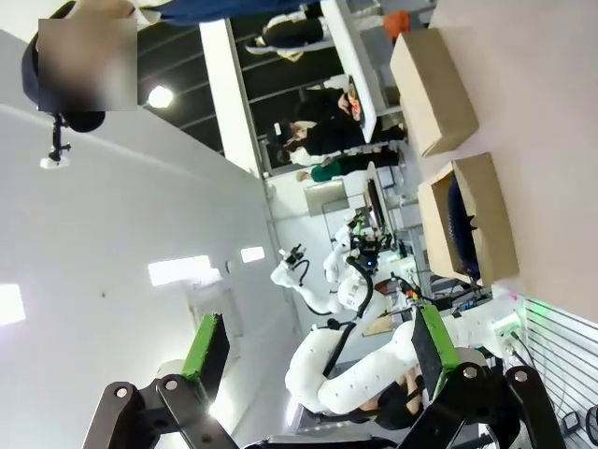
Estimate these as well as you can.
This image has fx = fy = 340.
estimated depth of pixel x=55, y=427 = 4 feet
pixel x=160, y=303 distance from viewpoint = 8 feet
Euclidean pixel x=332, y=352–pixel x=251, y=340 = 9 feet
less depth (pixel x=332, y=352 vs pixel x=248, y=180) = pixel x=332, y=352
pixel x=251, y=340 camera range = 12 feet
pixel x=41, y=282 range from camera = 5 feet
